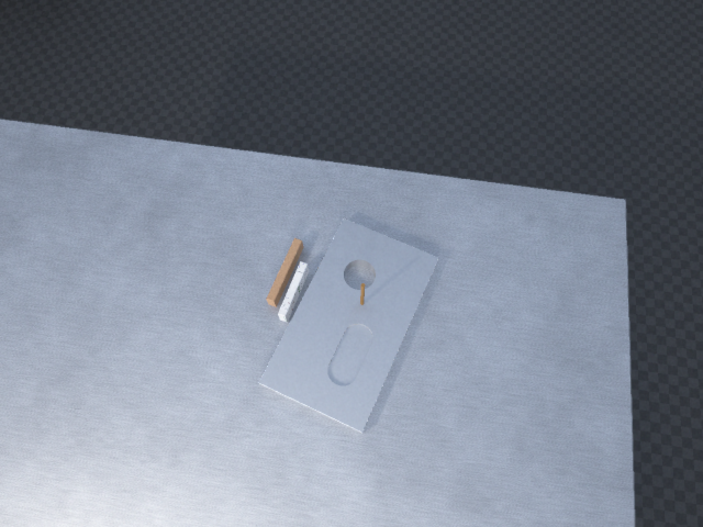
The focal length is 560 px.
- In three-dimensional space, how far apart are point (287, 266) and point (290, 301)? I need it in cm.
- Around 4.2 cm
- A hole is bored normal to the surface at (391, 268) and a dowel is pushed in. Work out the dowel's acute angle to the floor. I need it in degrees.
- Around 90 degrees
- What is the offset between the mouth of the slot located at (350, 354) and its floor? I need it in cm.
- Around 0.5 cm
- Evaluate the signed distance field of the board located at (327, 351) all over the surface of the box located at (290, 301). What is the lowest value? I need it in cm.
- Around 0.6 cm
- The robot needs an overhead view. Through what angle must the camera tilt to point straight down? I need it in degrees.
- Around 21 degrees
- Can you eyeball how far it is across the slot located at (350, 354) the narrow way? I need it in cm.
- Around 3.2 cm
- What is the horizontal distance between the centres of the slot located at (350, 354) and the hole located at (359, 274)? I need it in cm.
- Around 8.9 cm
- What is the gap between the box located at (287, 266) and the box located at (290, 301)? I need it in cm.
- Around 0.9 cm
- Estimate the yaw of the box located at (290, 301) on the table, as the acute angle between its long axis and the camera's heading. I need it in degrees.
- Around 21 degrees
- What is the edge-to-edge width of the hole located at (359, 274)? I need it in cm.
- Around 3.5 cm
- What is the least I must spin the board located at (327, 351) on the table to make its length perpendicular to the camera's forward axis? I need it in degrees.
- Around 65 degrees
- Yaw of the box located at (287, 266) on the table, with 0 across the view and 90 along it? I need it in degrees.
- Around 69 degrees
